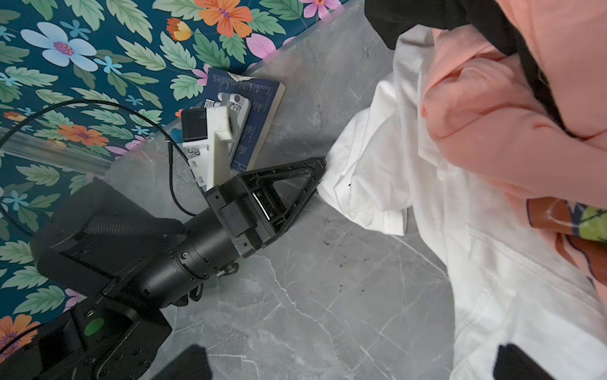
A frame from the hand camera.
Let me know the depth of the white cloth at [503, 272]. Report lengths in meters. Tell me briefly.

Approximately 0.171 metres.

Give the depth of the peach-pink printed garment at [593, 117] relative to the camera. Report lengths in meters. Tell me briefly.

I'd say 0.121 metres.

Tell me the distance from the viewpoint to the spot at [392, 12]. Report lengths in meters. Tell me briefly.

Roughly 0.217 metres from the viewpoint.

